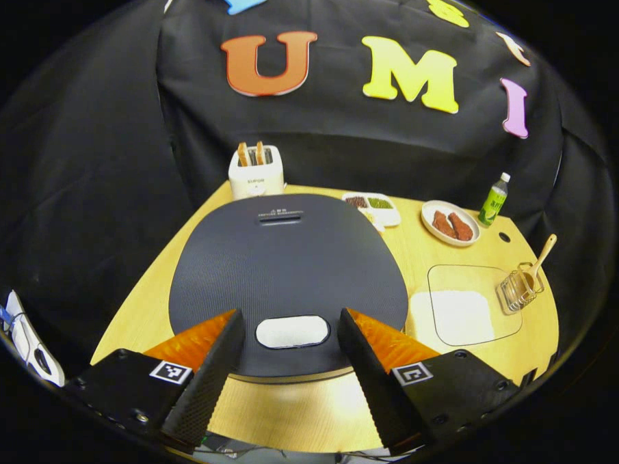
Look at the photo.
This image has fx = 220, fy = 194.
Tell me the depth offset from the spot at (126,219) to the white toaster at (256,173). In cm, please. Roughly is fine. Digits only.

-15

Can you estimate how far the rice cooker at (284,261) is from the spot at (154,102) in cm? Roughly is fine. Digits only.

79

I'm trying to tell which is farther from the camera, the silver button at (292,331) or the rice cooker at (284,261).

rice cooker

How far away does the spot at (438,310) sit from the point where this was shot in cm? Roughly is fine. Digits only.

28

